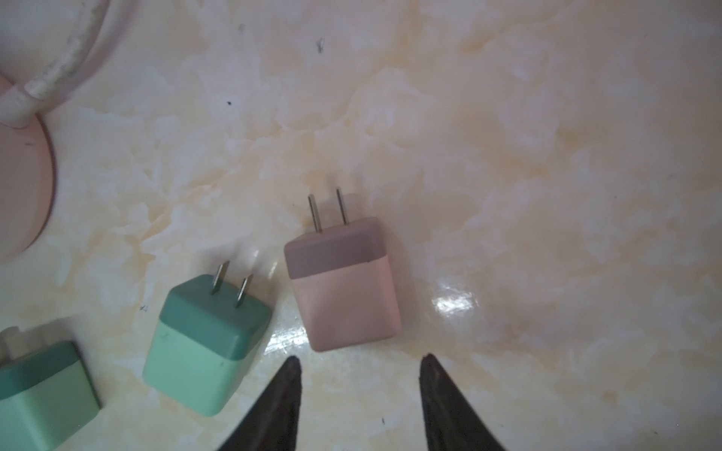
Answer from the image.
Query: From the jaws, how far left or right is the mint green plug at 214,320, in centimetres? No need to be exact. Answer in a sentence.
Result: With respect to the gripper tips, the lateral displacement of the mint green plug at 214,320 is 6 centimetres left.
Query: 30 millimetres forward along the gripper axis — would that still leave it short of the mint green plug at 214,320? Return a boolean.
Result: false
